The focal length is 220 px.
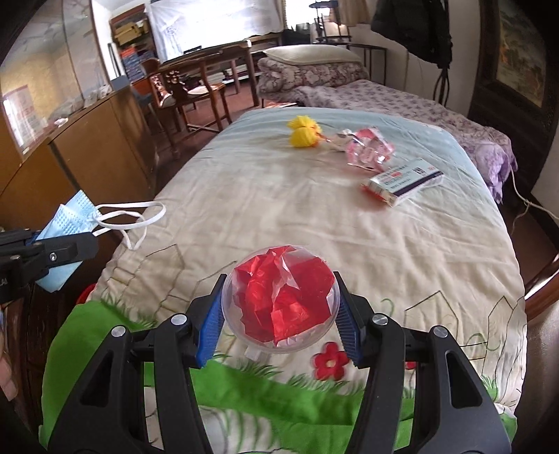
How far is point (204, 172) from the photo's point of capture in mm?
290

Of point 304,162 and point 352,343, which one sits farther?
point 304,162

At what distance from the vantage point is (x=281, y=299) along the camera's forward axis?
9.5cm

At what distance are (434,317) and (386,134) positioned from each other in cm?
29.1

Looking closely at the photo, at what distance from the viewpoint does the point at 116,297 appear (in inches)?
6.62

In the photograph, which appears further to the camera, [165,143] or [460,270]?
[165,143]

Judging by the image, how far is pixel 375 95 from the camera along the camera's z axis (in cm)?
112.4

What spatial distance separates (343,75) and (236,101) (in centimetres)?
141.7

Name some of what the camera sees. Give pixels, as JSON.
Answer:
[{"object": "cabinet", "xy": [86, 146]}]

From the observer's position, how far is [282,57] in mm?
1158

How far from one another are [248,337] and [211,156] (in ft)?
0.965

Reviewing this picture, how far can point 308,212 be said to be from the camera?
21.3cm

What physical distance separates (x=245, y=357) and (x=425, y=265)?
0.540 feet

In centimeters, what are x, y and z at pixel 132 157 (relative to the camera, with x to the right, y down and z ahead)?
(-79.2, -35.2, 91.9)

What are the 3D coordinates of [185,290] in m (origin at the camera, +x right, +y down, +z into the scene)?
(-0.084, 0.059, 0.170)

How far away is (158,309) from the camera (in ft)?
0.520

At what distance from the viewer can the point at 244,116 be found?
0.448m
